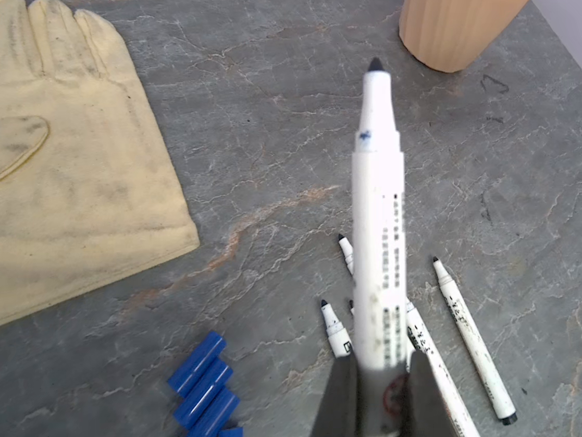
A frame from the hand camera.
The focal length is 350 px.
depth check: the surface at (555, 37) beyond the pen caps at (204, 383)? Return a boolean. true
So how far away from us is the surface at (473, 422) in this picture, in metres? Its depth is about 0.241 metres.
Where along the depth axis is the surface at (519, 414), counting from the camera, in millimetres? It's 257 millimetres away.
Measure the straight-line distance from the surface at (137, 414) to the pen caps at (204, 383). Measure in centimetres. It comes to 3.8 centimetres.
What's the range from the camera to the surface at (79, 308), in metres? Looks like 0.255 metres.
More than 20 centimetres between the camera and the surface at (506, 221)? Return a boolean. true
